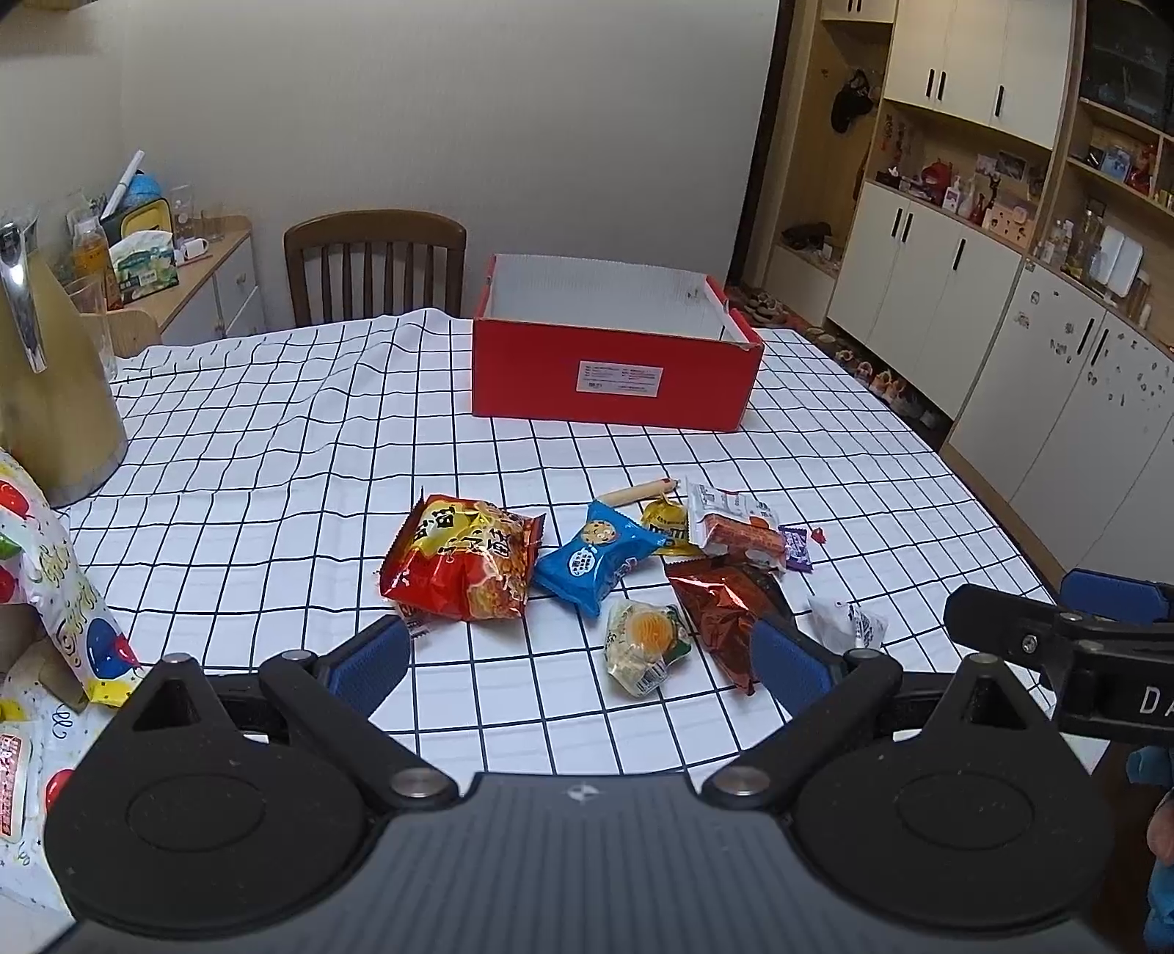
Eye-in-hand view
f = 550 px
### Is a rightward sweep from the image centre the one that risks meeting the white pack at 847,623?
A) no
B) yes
B

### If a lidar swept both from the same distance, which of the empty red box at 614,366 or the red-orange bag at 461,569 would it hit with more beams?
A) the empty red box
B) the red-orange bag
A

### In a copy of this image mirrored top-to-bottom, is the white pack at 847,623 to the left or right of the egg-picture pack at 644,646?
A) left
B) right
B

